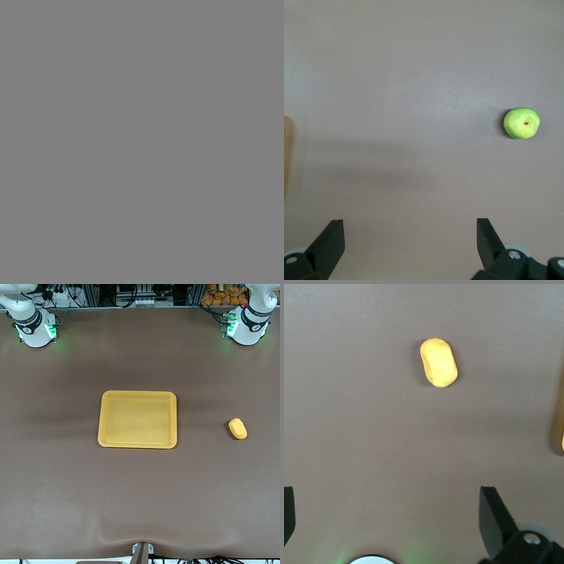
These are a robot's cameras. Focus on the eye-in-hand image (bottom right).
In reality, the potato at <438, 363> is 0.061 metres wide.
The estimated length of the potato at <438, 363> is 0.093 metres.
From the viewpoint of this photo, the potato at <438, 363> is 0.553 metres away.
